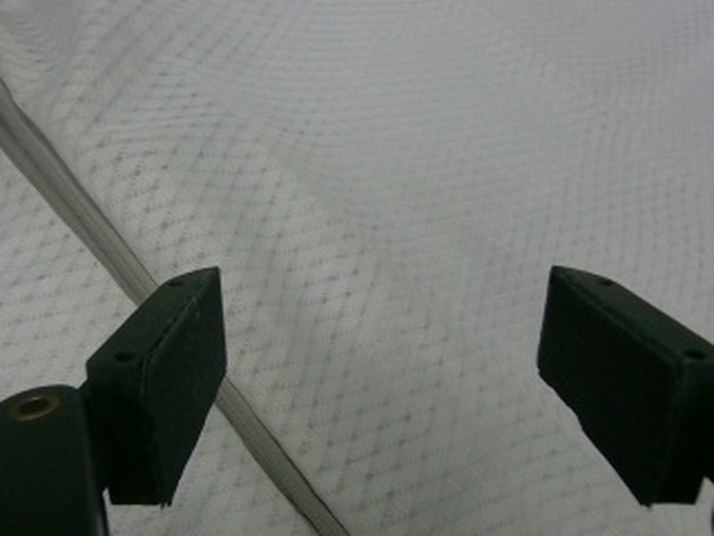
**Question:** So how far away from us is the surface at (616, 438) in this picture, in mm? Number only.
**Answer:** 80

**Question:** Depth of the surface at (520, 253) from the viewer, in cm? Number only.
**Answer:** 18.3

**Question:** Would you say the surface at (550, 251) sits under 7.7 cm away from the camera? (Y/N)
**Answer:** N.

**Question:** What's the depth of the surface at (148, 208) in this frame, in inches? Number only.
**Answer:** 6.3

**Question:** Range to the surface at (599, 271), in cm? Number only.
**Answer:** 18.6

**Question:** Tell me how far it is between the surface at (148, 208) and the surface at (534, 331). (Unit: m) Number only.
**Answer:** 0.137

